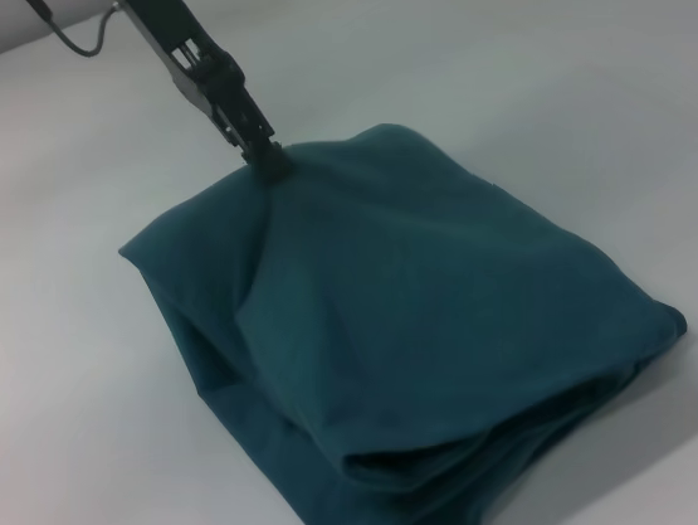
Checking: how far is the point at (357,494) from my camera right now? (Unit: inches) 13.8 in
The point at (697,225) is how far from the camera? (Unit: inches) 17.9 in
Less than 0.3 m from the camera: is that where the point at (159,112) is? no
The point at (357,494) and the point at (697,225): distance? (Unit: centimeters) 25.9 cm
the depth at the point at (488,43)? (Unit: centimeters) 63.8 cm
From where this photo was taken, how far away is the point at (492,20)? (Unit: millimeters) 662 mm
